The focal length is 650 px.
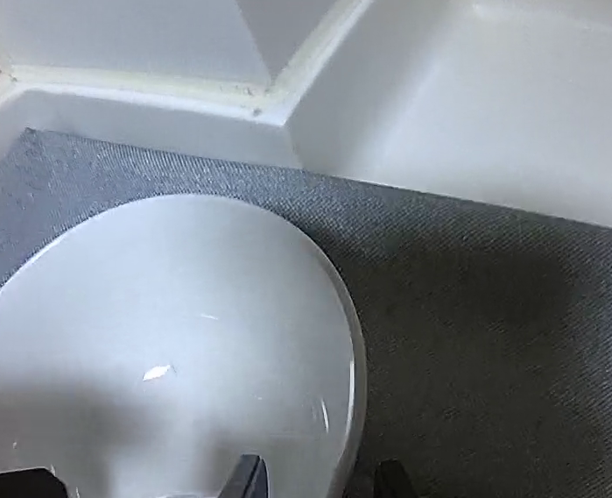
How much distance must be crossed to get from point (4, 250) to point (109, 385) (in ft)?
0.358

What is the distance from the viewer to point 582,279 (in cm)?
17.8

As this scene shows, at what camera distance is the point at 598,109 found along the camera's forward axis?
22.9cm

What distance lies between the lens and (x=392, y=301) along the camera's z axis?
19.3 cm

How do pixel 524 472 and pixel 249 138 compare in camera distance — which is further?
pixel 249 138

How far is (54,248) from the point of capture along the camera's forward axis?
0.527ft

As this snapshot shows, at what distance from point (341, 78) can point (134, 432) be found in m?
0.132

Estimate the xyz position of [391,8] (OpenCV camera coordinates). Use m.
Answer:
(0.031, -0.091, 0.234)

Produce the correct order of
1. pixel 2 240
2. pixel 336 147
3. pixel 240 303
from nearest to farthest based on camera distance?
pixel 240 303 → pixel 336 147 → pixel 2 240

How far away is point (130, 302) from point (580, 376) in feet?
0.401

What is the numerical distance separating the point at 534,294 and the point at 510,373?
2.5cm

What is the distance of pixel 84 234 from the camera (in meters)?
0.161

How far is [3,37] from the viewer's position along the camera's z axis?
24.6cm

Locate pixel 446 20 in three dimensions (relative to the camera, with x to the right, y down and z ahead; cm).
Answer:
(6.0, -10.0, 26.8)

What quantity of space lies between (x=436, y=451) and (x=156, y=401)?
0.253 feet

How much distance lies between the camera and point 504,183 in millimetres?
222

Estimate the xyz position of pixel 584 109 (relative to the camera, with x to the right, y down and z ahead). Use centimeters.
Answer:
(10.5, -5.5, 23.0)

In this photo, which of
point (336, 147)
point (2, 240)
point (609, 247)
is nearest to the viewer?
point (609, 247)

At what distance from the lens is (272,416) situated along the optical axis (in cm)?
15.5

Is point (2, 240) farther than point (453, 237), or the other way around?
point (2, 240)

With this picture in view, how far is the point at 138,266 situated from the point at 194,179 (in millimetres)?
74

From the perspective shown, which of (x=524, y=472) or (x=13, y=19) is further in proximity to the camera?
(x=13, y=19)

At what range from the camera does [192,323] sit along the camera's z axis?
0.164m
